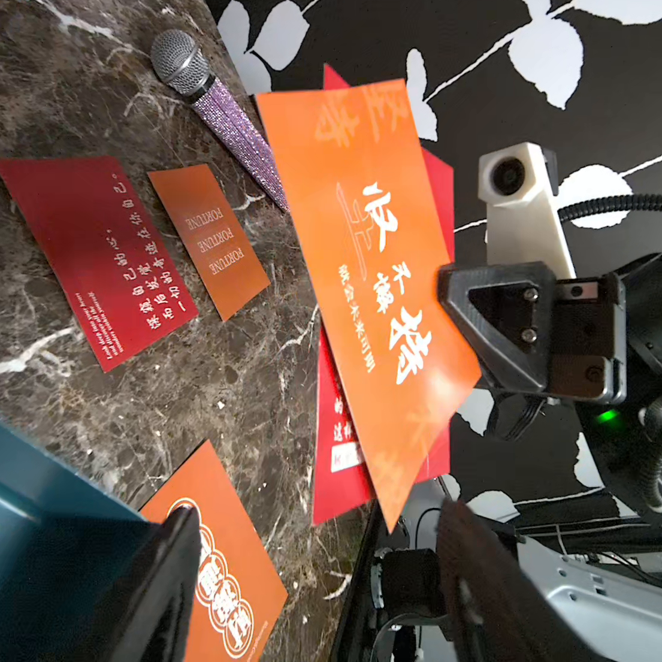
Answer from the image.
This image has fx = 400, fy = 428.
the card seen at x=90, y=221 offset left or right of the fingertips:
Left 0.162 meters
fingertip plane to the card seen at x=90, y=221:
0.221 meters
